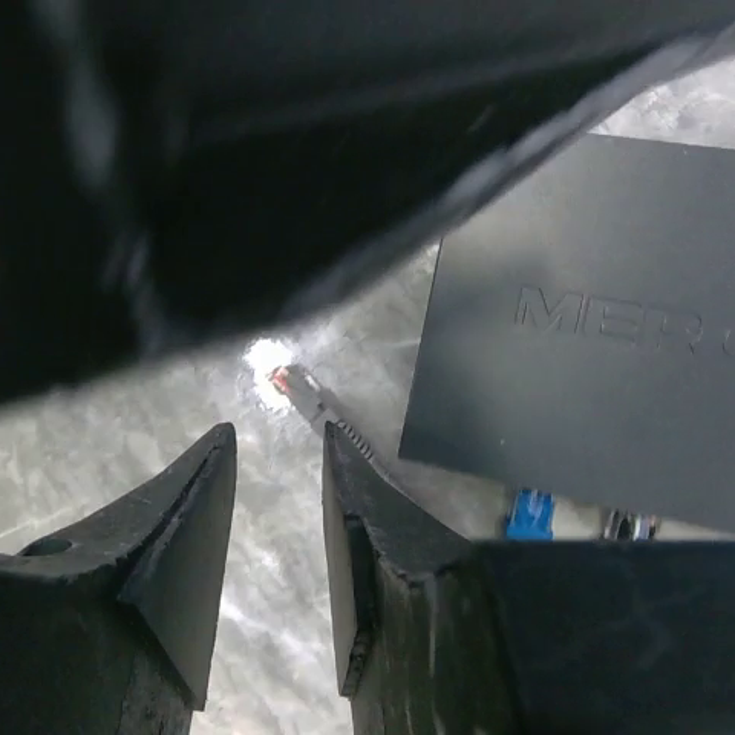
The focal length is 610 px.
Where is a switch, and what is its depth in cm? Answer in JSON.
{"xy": [593, 352], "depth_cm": 16.3}
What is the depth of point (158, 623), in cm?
7.1
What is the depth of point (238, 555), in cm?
21.3
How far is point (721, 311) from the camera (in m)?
0.156
